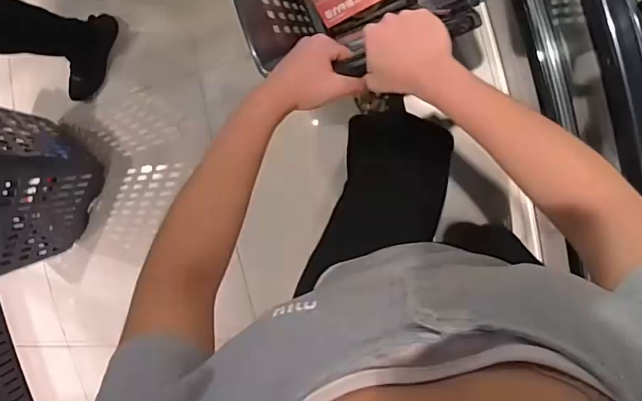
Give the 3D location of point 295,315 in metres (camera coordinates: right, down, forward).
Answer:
(-0.014, 0.064, 0.276)

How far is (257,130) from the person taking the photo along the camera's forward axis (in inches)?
18.65

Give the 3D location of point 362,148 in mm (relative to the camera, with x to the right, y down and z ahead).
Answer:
(88, -109, 1063)

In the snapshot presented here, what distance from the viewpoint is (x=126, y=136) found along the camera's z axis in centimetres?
143.8

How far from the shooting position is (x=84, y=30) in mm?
1359

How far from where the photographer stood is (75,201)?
1321mm

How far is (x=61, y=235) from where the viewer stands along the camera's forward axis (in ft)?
4.469

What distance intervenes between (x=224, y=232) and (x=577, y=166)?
0.292 metres

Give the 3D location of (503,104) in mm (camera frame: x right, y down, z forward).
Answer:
(157, -81, 409)

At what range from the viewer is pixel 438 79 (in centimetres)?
45.7

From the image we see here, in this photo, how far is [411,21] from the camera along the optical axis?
1.559ft

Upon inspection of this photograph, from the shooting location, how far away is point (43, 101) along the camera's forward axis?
58.40 inches

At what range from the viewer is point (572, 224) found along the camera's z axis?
35.9 centimetres
